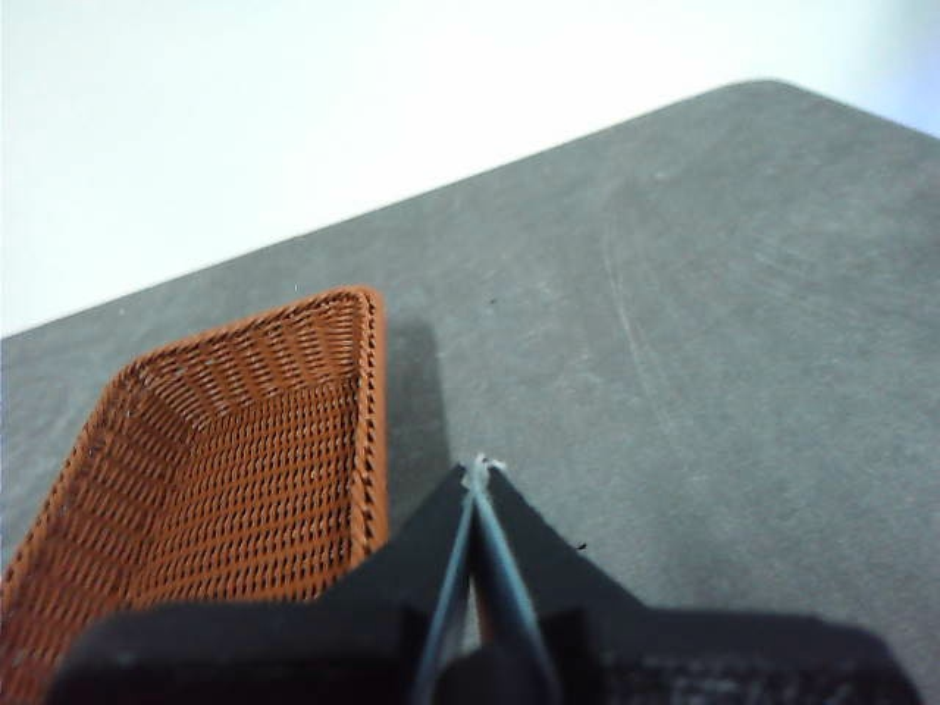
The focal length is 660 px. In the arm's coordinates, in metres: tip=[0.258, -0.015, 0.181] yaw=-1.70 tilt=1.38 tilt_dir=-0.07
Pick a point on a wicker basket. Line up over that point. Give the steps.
Wicker basket: pixel (223, 476)
Where the gripper would land: below the picture
Gap right in the picture ≈ -0.207 m
Gap up in the picture ≈ 0.205 m
Picture right, in the arm's axes = (cos(yaw), sin(yaw)) = (cos(-1.70), sin(-1.70)) = (-0.129, -0.992)
Picture up, in the arm's axes = (-sin(yaw), cos(yaw)) = (0.992, -0.129)
Move = gap right · picture right + gap up · picture up = -0.207 · (-0.129, -0.992) + 0.205 · (0.992, -0.129) = (0.230, 0.179) m
New position = tip + move = (0.258, -0.015) + (0.230, 0.179) = (0.488, 0.164) m
Length of the move = √(0.230² + 0.179²) = 0.291 m
Lined up before the move (within 0.02 m)? 0.291 ≥ 0.02, so no
